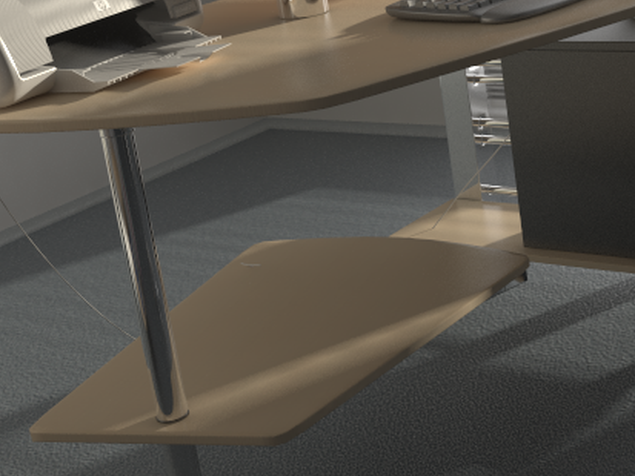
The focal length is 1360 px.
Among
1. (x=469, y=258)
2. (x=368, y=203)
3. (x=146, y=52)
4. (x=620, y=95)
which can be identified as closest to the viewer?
(x=146, y=52)

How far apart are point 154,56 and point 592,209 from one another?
1001 millimetres

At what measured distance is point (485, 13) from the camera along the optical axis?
6.05 ft

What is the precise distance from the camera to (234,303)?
2.27 m

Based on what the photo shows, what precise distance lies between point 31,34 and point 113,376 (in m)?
0.55

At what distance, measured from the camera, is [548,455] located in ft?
7.21

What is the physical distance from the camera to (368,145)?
414 cm

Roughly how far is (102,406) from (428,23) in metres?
0.71

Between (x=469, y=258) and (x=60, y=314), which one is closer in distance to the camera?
(x=469, y=258)

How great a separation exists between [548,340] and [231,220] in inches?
49.4

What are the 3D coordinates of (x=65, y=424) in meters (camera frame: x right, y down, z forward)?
(-0.34, 0.25, 1.94)

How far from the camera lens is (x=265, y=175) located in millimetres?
3993

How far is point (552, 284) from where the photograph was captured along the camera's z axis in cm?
286

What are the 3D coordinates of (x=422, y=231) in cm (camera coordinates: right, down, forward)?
(22, -1, 289)

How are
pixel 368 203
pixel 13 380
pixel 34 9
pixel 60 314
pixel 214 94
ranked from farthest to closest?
pixel 368 203
pixel 60 314
pixel 13 380
pixel 34 9
pixel 214 94

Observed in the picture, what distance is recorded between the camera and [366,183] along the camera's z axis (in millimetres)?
3761

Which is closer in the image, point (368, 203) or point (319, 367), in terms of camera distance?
point (319, 367)

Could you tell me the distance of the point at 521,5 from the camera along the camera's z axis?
1.85 metres

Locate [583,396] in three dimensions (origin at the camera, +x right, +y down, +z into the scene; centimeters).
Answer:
(46, 27, 236)

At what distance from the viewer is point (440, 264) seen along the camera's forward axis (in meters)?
2.28

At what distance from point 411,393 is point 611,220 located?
499mm

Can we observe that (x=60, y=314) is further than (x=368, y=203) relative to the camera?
No

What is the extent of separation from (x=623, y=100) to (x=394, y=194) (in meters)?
1.24
